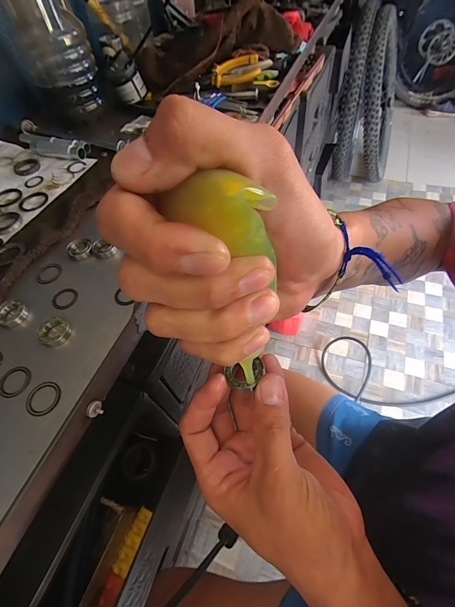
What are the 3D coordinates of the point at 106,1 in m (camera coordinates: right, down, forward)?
(-0.237, -0.591, 0.580)

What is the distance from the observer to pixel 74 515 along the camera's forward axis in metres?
0.283

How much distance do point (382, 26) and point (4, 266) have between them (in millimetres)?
1610

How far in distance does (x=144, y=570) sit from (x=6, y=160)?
55.8 centimetres

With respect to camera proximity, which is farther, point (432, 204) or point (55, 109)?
point (55, 109)

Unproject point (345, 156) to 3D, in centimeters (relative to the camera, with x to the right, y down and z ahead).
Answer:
(59.2, -73.5, 148.3)

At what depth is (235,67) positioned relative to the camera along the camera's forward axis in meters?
0.510

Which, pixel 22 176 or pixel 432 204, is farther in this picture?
pixel 22 176

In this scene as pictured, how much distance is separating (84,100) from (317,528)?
0.637 metres

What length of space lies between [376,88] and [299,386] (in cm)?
134.3

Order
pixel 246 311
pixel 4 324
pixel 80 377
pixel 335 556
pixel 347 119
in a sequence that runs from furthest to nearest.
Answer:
pixel 347 119 > pixel 4 324 > pixel 80 377 > pixel 335 556 > pixel 246 311

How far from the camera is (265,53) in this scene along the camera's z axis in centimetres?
51.7

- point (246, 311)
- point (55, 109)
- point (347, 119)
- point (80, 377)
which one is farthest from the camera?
point (347, 119)

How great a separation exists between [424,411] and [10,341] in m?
1.190

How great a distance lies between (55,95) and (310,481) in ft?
2.024

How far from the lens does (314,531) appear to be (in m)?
0.166

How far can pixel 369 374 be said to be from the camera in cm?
110.1

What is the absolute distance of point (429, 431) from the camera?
36.5 cm

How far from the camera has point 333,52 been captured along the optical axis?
3.040 ft

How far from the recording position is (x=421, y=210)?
27.7 centimetres

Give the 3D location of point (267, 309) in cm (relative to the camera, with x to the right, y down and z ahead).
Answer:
(1.7, 0.2, 12.8)

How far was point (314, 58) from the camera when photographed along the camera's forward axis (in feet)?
2.639
